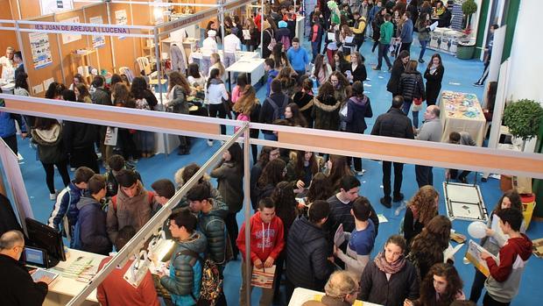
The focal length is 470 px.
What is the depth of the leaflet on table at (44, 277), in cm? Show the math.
Edges: (31, 273), (56, 278)
Actual size ≈ 19.0 cm
Size in pixels = √((56 - 31)² + (278 - 273)²) = 25 px
Distance = focal length × actual size / size in pixels = 470 × 19.0 / 25 = 357.2 cm
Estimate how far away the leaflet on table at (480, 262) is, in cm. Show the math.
Edges: (468, 241), (497, 262)
Actual size ≈ 27.9 cm
Size in pixels = √((497 - 468)² + (262 - 241)²) = 36 px
Distance = focal length × actual size / size in pixels = 470 × 27.9 / 36 = 364.2 cm
